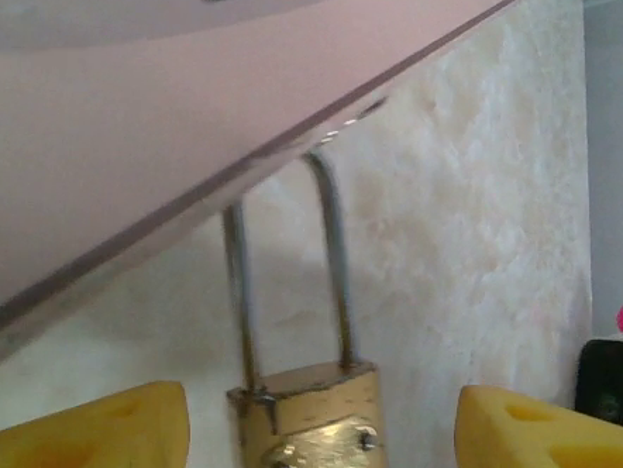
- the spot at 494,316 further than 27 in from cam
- no
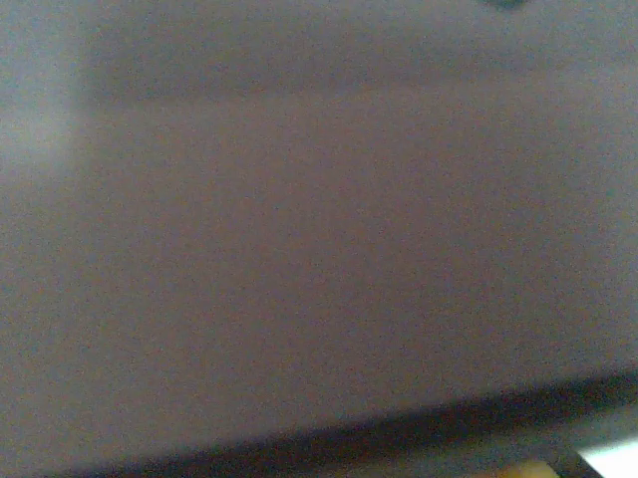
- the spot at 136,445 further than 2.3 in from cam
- no
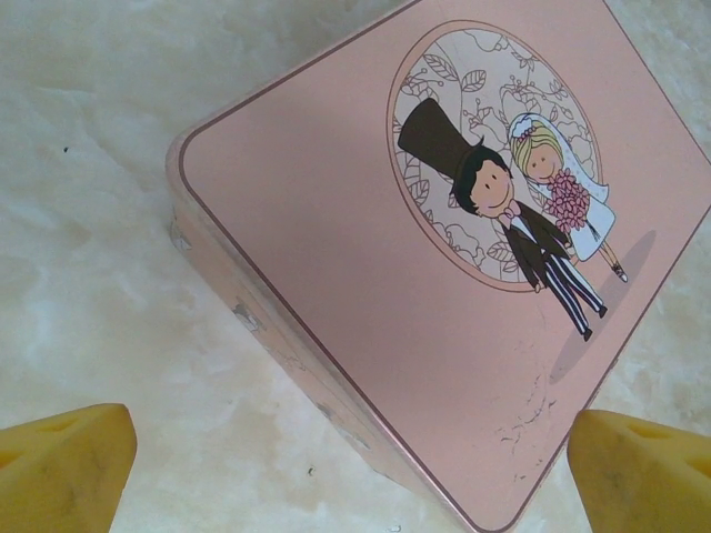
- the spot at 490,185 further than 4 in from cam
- yes
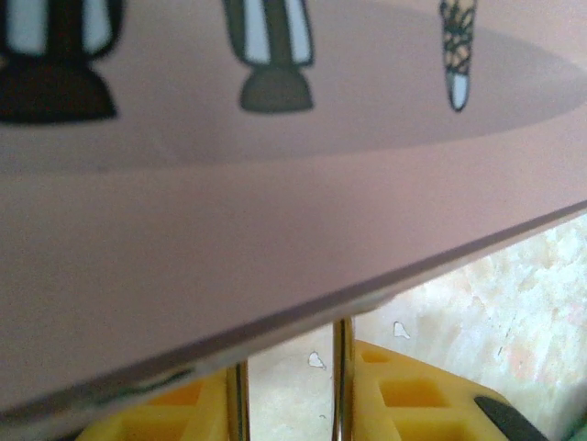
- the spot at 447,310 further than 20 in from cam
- no
